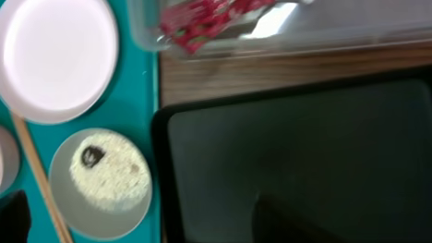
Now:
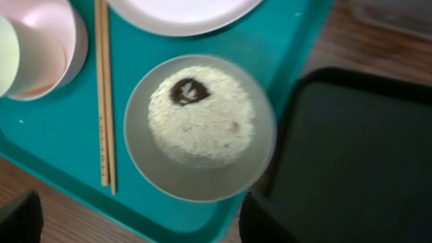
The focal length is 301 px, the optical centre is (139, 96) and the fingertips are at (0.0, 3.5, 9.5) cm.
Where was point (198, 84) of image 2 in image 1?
[94, 149]
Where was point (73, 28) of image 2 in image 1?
out of view
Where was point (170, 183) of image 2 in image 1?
[109, 229]
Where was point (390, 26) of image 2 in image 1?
[201, 60]
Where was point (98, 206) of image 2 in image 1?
out of view
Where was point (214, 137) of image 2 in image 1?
[124, 181]
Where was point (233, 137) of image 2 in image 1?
[137, 175]
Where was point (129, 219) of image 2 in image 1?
out of view
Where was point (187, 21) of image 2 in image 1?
[77, 104]
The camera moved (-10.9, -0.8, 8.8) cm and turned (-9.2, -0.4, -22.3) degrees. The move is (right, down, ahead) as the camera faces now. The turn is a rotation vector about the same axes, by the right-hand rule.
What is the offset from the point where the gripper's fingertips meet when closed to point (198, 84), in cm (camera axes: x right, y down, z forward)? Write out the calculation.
In image 1: (94, 149)
Lens distortion: small
Without the rotation = (94, 149) rotated by (9.2, 0.4, 22.3) degrees = (89, 81)
Disparity in x = 89 - 198 = -109 px
Pixels from centre = 89 - 139 = -50 px
Depth = (focal length · move right - pixels from centre · move ahead) / disparity = (301 · (-10.9) - (-50) · 8.8) / (-109) = (-3280.9 - (-440)) / (-109) = -2840.9 / (-109) = 26.1 cm
Right of the camera = (x - centre x) · depth / focal length = (198 - 139) · 26.1 / 301 = 5.1 cm
Down from the camera = (y - centre y) · depth / focal length = (84 - 96) · 26.1 / 301 = -1.0 cm
Offset = (right, down, depth) - fingertips = (5.1, -1.0, 26.1) - (0.0, 3.5, 9.5) = (5.1, -4.5, 16.6) cm
Would closing now pinch that exact spot? no
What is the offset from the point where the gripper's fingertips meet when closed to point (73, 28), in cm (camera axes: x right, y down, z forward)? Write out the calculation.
In image 1: out of view, so can't triangulate
Estimated depth ≈ 27.8 cm
Right of the camera ≈ -6.2 cm
Down from the camera ≈ -6.4 cm
Offset = (right, down, depth) - fingertips = (-6.2, -6.4, 27.8) - (0.0, 3.5, 9.5) = (-6.2, -9.9, 18.3) cm
Would closing now pinch that exact spot? no
